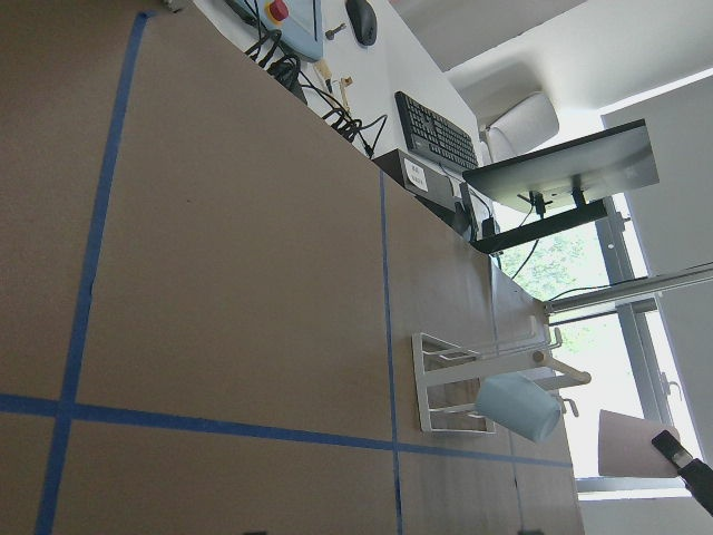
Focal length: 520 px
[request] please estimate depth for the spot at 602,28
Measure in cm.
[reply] It's roughly 209 cm from the lens.
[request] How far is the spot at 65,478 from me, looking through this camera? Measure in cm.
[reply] Somewhere near 31 cm.
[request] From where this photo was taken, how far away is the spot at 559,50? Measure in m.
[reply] Close to 2.19 m.
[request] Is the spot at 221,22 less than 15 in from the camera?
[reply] Nope.
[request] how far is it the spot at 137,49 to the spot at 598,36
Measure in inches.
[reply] The distance is about 87 in.
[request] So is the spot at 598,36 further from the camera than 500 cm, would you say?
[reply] Nope.
